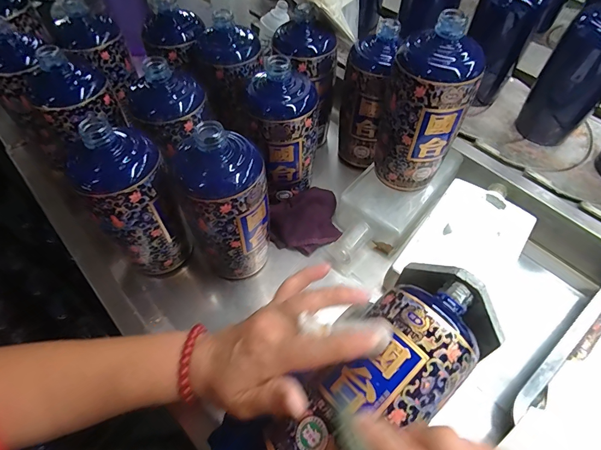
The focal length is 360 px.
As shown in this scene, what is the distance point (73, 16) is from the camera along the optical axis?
44.1cm

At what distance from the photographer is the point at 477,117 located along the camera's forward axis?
56.2cm

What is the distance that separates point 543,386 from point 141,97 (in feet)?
1.611

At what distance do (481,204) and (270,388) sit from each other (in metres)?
0.336

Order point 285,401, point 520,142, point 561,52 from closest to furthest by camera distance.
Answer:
1. point 285,401
2. point 561,52
3. point 520,142

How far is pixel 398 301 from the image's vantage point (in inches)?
10.62

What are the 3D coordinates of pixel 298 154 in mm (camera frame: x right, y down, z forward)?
(-2, -79, 407)

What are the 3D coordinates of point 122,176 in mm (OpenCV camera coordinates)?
(-155, -43, 317)

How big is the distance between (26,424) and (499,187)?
21.68 inches

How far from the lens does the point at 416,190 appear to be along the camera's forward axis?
45.0 centimetres

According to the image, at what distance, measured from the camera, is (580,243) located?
442 millimetres

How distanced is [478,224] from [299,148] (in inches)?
8.87

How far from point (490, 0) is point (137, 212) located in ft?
1.676

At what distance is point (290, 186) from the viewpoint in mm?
446

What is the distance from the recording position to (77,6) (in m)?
0.443

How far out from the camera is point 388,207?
0.436m

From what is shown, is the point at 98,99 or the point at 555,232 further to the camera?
the point at 555,232

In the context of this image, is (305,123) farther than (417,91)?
Yes

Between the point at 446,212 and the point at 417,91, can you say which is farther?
the point at 446,212

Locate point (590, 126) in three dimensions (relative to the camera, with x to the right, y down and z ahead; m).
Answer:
(0.429, -0.145, 0.537)

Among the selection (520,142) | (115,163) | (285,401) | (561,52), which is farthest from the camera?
(520,142)

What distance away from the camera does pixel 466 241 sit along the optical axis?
1.343ft

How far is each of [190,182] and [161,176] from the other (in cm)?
3.7
